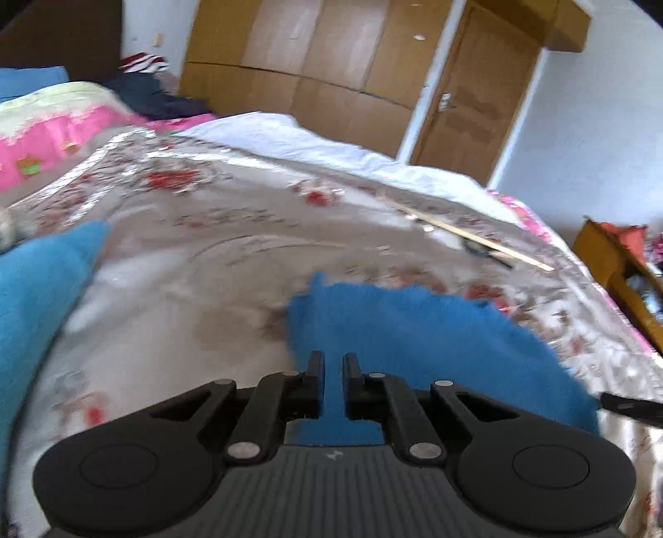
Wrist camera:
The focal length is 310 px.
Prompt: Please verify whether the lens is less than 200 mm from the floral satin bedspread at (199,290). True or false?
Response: false

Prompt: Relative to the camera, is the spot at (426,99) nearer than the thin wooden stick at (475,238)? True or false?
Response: false

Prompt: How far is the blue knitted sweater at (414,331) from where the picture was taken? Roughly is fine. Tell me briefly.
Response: Roughly 290 mm from the viewpoint.

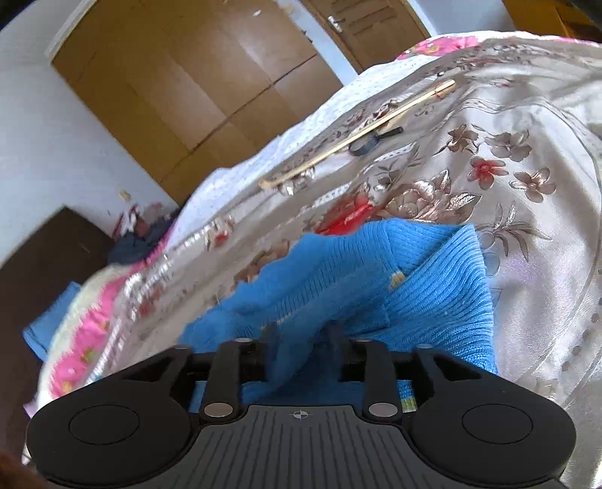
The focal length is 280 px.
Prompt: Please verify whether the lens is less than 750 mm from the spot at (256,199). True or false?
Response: true

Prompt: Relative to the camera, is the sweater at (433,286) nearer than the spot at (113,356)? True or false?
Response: true

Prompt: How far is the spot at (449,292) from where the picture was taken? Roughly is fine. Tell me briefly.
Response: Roughly 162 mm from the viewpoint.

